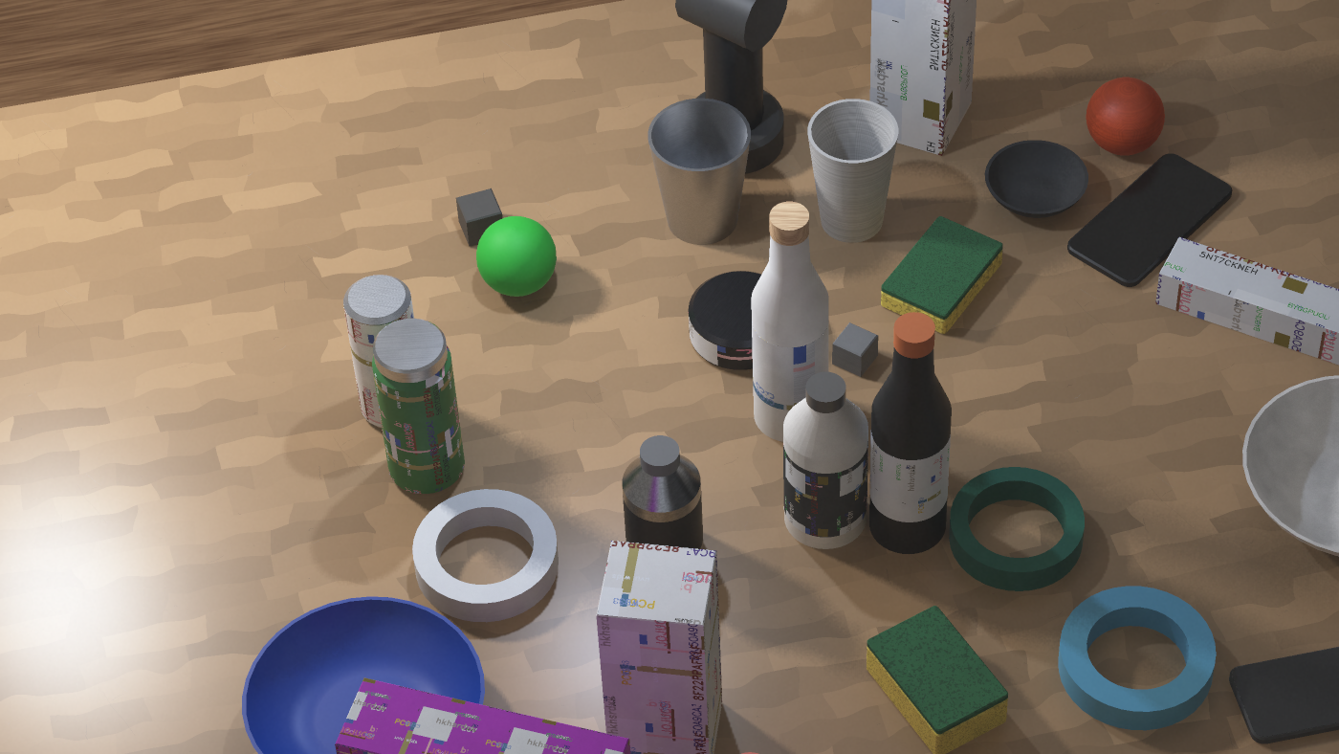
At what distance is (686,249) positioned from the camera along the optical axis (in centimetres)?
272.3

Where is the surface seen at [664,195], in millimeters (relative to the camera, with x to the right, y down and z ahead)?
(-4, -151, 2697)

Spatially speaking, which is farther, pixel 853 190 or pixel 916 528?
pixel 853 190

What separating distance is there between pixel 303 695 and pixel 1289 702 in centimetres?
73.6

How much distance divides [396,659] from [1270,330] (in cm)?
76.0

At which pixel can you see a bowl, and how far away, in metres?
[334, 664], 2.446 metres

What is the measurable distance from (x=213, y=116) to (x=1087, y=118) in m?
0.765

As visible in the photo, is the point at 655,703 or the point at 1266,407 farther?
the point at 1266,407

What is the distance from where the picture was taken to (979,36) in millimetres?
2880

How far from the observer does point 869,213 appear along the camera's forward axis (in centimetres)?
269.4

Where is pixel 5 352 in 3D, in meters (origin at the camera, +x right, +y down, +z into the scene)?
(-0.550, -0.020, 2.673)

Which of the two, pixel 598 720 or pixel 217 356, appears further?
pixel 217 356

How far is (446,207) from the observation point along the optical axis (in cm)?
276.5

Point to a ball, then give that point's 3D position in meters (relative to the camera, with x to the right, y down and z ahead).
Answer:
(515,255), at (-0.126, -0.099, 2.645)

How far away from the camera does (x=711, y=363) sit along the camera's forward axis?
2634 millimetres

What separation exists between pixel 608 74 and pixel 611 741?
0.951 m

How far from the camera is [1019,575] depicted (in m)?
2.462

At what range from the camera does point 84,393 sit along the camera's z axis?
2.640 m

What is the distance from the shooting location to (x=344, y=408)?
2621 mm
